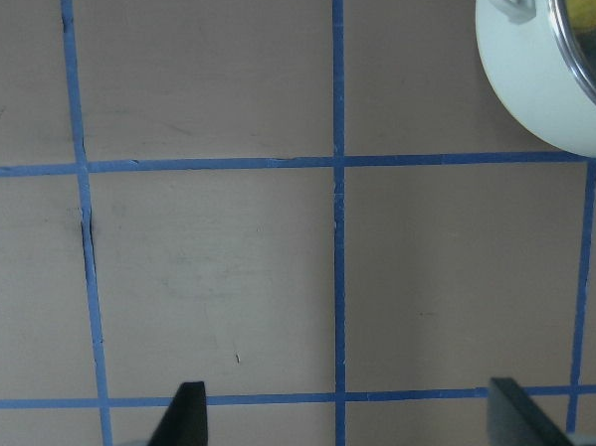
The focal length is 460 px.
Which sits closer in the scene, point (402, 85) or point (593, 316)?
point (402, 85)

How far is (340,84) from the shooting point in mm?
417

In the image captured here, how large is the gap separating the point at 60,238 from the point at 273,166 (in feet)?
0.703

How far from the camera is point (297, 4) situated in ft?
1.332

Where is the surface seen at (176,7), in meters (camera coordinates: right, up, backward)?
(-0.107, 0.190, -0.408)

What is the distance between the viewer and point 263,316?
0.453m

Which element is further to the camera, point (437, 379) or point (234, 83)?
point (437, 379)

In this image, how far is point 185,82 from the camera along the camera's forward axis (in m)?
0.418

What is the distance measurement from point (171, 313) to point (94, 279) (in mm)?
81

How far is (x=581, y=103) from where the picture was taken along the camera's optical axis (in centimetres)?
29.8

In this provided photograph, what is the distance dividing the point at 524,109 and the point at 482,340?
227 mm

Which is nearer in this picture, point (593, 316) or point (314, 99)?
point (314, 99)

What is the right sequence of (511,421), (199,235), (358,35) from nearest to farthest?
(511,421)
(358,35)
(199,235)

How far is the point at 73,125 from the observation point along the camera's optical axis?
1.395ft

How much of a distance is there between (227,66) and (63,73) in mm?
148

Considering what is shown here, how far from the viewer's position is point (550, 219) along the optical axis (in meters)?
0.434

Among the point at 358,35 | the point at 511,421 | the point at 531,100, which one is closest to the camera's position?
the point at 511,421

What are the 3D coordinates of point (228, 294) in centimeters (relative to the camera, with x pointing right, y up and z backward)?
(-6.8, -7.0, -45.0)

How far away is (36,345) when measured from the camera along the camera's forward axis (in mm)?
460

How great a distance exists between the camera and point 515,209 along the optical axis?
433mm

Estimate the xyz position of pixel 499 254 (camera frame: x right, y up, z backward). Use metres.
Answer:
(0.195, -0.031, -0.440)

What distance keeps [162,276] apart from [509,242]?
0.336m

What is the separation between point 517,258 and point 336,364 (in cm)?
20.5
